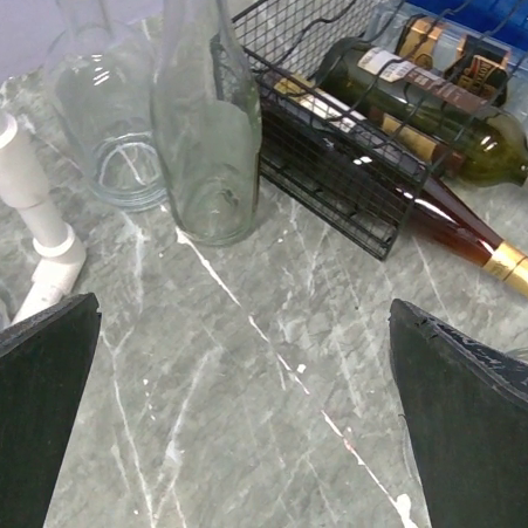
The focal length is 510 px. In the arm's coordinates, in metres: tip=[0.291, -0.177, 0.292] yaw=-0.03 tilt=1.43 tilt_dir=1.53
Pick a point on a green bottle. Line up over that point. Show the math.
Green bottle: at (365, 76)
Going straight down, the gripper lands at: (245, 458)
Gap right in the picture ≈ 0.107 m
Gap up in the picture ≈ 0.328 m
Picture right, in the arm's axes = (cos(yaw), sin(yaw)) = (cos(-0.03), sin(-0.03)) = (1.000, -0.030)
Picture up, in the arm's axes = (-sin(yaw), cos(yaw)) = (0.030, 1.000)
Move = gap right · picture right + gap up · picture up = 0.107 · (1.000, -0.030) + 0.328 · (0.030, 1.000) = (0.117, 0.325) m
Target = tip + move = (0.291, -0.177) + (0.117, 0.325) = (0.408, 0.148) m
Distance to move = √(0.117² + 0.325²) = 0.345 m
Lined up before the move (within 0.02 m)? 0.345 ≥ 0.02, so no
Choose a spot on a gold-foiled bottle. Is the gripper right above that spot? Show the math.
Gold-foiled bottle: at (445, 223)
Going straight down, the gripper lands at: (245, 458)
Gap right in the picture ≈ 0.165 m
Gap up in the picture ≈ 0.178 m
Picture right, in the arm's axes = (cos(yaw), sin(yaw)) = (cos(-0.03), sin(-0.03)) = (1.000, -0.030)
Picture up, in the arm's axes = (-sin(yaw), cos(yaw)) = (0.030, 1.000)
Move = gap right · picture right + gap up · picture up = 0.165 · (1.000, -0.030) + 0.178 · (0.030, 1.000) = (0.170, 0.173) m
Target = tip + move = (0.291, -0.177) + (0.170, 0.173) = (0.461, -0.004) m
Distance to move = √(0.170² + 0.173²) = 0.243 m
Lined up (within 0.02 m)? 0.243 ≥ 0.02, so no
